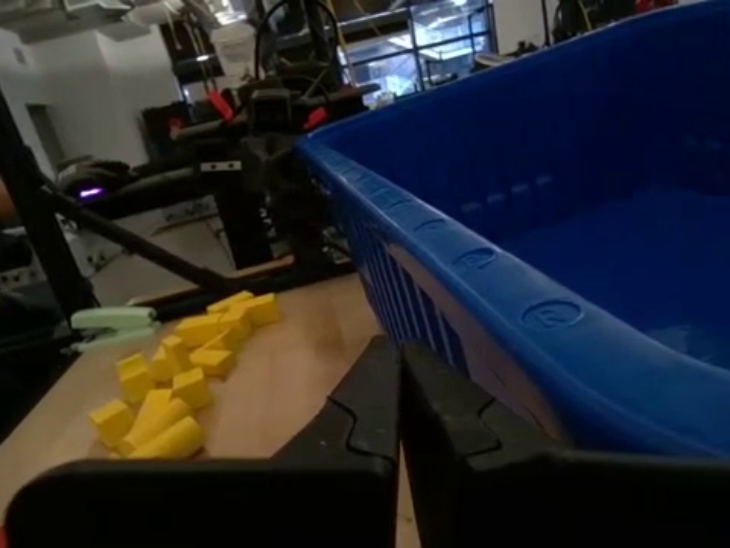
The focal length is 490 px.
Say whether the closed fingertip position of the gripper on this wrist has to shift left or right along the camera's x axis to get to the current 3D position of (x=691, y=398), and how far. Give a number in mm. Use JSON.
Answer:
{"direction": "right", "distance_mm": 43}

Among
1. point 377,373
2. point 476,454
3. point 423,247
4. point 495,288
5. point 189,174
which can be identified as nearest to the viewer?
point 476,454

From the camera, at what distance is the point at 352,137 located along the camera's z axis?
0.41 metres

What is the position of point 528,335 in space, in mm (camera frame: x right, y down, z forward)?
(33, 12, 101)

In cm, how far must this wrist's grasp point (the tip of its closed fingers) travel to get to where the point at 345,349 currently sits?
43.8

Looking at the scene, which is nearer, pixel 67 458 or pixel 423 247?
pixel 423 247

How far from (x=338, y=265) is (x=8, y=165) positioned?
1.577ft

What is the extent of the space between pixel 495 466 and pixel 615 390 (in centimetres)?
3.6

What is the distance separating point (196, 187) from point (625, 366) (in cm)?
112.1

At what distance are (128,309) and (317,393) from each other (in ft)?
1.35

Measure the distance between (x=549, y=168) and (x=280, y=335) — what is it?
1.184ft

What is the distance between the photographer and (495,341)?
108 mm

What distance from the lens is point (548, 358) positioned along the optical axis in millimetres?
94

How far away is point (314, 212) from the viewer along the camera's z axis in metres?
0.73

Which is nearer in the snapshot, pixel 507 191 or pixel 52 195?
pixel 507 191

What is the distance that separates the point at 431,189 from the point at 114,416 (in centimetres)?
35.8

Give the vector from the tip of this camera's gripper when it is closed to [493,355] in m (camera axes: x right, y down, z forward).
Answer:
(0.023, -0.001, 0.003)

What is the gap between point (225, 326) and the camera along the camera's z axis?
63.0cm

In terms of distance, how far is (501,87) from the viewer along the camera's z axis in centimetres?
41.2

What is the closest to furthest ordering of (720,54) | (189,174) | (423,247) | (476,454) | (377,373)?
(476,454), (377,373), (423,247), (720,54), (189,174)

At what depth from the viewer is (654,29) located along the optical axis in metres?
0.40

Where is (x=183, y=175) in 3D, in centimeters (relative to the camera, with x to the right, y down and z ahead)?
(-40.7, -21.9, 108.9)

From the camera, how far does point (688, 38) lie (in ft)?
1.25

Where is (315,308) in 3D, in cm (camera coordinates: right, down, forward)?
(-6.8, 4.7, 67.1)

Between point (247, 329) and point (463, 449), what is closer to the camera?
point (463, 449)

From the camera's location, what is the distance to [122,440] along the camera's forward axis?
17.08 inches

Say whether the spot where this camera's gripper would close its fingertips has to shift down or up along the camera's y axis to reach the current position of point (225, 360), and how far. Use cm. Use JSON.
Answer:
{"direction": "down", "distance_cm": 7.9}
